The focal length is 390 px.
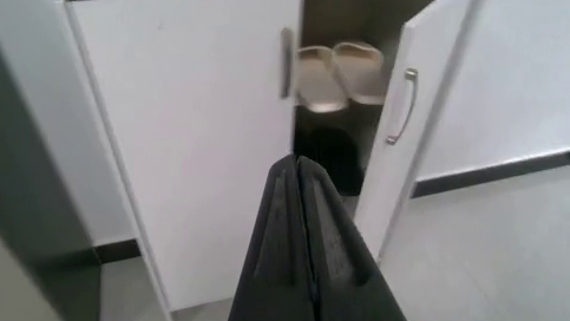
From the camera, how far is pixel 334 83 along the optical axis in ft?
2.066

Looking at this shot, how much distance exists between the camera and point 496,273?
1.038 metres

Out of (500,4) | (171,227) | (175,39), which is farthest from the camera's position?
(500,4)

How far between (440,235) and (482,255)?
0.384 feet

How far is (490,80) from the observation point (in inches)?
41.80

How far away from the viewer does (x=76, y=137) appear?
755 mm

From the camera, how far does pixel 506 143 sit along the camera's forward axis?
4.096ft

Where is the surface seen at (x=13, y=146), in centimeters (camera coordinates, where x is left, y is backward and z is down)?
(44.4, -60.6, -2.3)

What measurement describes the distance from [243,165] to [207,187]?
66mm

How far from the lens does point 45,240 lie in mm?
665

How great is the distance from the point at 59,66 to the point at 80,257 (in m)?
0.426

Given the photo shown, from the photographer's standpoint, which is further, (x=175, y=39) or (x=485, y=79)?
(x=485, y=79)

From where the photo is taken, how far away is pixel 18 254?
0.559m

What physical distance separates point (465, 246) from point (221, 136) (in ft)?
2.830

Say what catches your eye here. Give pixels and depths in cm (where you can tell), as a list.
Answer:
- black slippers (328,162)
- beige slippers (339,73): 62.9 cm

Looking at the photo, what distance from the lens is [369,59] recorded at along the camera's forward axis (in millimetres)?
685

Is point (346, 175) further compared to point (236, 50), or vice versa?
point (346, 175)

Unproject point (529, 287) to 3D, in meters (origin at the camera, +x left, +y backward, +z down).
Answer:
(-0.642, -1.018, 0.335)
